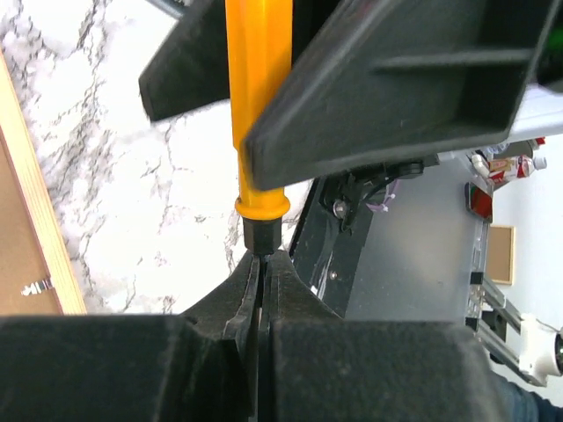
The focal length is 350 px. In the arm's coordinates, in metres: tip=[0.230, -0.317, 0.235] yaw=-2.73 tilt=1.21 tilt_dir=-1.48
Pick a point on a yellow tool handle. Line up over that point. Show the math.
Yellow tool handle: pixel (259, 24)
Where the gripper would land: (124, 276)
Offset right in the image: about -0.051 m (measured in the arm's xy plane; from this camera angle, the point appears right of the landing spot)
Offset up in the image: about 0.047 m
Image right, in the arm's axes = (cos(yaw), sin(yaw)) = (cos(-2.73), sin(-2.73)) = (-0.916, -0.400)
Image up, in the arm's axes = (-sin(yaw), cos(yaw)) = (0.400, -0.916)
Move = offset right * image right + offset up * image up = -0.051 * (-0.916, -0.400) + 0.047 * (0.400, -0.916) = (0.066, -0.023) m
New position = tip + move = (0.230, -0.317) + (0.066, -0.023) = (0.296, -0.340) m
Length of the move = sqrt(0.066^2 + (-0.023)^2) = 0.070 m
Lined up before moving (within 0.02 m)? 0.070 >= 0.02, so no
